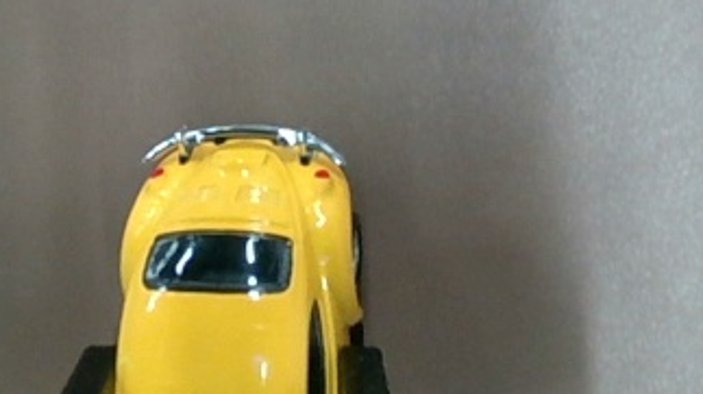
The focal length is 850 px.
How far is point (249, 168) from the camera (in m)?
0.146
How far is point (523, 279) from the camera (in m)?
0.167
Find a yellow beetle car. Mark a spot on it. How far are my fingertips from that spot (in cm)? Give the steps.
Where the fingertips would meet: pixel (230, 393), depth: about 16.4 cm
Yellow beetle car: pixel (240, 240), depth: about 13.7 cm
Ahead = object depth - fingertip depth = 13.7 - 16.4 = -2.7 cm
Right of the fingertips: about 0.3 cm
Down from the fingertips: about -3.5 cm
Distance = sqrt(ahead^2 + right^2 + down^2) = sqrt((-2.7)^2 + 0.3^2 + (-3.5)^2) = 4.4 cm
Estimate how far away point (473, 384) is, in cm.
16.8
